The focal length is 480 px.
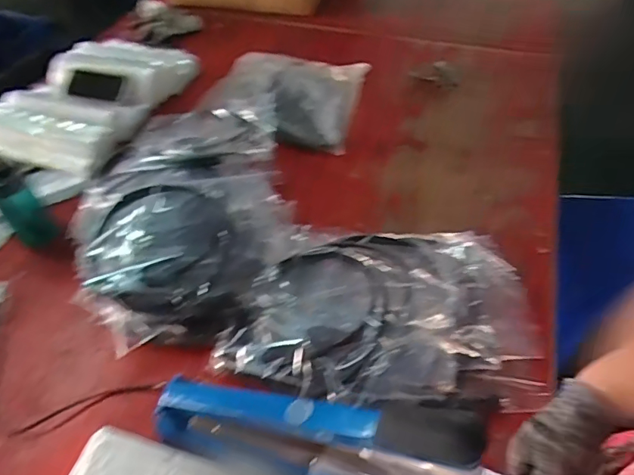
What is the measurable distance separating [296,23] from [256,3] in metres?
0.225

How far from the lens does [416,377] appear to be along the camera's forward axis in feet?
2.021

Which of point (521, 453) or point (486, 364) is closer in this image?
point (521, 453)

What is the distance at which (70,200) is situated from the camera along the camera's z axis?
0.910 m

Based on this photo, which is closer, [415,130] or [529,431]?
[529,431]

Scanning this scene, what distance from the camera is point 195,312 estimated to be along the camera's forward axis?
0.681 metres

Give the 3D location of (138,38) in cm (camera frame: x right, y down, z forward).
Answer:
(-48.3, -53.8, 129.5)

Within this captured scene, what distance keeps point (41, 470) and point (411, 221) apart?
0.667m

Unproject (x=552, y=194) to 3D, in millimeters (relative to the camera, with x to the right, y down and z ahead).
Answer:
(421, -76, 855)

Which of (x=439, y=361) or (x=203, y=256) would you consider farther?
(x=203, y=256)

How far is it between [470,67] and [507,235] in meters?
0.512

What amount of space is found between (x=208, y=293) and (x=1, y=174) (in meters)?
0.380

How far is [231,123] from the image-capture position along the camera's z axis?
102.9cm

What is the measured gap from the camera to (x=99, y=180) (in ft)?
3.002

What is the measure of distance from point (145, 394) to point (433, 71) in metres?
0.960

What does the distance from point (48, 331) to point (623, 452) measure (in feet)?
2.423

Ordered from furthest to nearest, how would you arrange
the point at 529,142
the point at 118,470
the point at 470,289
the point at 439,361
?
the point at 529,142, the point at 470,289, the point at 439,361, the point at 118,470

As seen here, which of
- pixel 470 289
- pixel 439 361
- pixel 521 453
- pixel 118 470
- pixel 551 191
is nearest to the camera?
pixel 521 453

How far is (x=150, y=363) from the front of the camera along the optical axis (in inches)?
27.06

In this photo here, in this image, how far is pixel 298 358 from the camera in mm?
634

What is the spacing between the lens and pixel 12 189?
0.755 meters

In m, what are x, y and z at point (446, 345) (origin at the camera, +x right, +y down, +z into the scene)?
(0.174, 0.145, 0.642)

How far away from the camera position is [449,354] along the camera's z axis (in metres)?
0.633
